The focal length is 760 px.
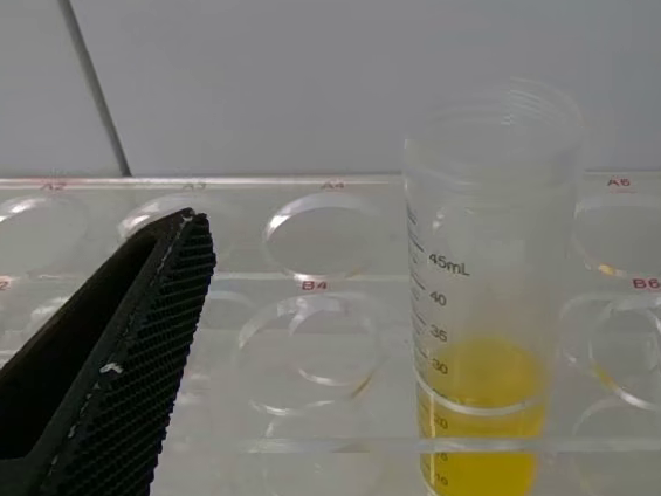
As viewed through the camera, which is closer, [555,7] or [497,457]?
[497,457]

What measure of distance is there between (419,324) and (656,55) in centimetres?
18.5

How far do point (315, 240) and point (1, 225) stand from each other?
0.100 meters

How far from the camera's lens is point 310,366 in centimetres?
23.3

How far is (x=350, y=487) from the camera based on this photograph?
0.203 metres

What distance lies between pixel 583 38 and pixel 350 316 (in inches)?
5.21

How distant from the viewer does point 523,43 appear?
0.899ft

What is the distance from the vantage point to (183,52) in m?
0.293

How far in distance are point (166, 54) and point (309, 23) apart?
0.056 m

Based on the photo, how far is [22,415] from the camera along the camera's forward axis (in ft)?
0.297

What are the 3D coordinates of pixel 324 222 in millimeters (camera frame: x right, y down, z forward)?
(-1, -9, 290)

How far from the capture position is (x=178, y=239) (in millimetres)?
118

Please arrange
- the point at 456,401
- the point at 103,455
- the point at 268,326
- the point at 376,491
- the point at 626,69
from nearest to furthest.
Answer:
1. the point at 103,455
2. the point at 456,401
3. the point at 376,491
4. the point at 268,326
5. the point at 626,69

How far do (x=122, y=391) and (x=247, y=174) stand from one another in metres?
0.238

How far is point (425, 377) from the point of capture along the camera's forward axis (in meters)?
0.151

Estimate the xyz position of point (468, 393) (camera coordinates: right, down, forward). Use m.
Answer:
(0.027, 0.028, 0.145)

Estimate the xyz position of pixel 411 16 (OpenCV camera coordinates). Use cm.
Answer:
(3.0, -8.3, 27.3)

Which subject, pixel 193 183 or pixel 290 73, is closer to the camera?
pixel 290 73

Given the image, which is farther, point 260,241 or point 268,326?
point 260,241

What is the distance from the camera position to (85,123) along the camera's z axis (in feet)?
1.055

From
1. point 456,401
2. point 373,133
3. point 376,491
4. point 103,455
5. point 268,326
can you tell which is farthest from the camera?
point 373,133

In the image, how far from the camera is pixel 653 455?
0.194 m
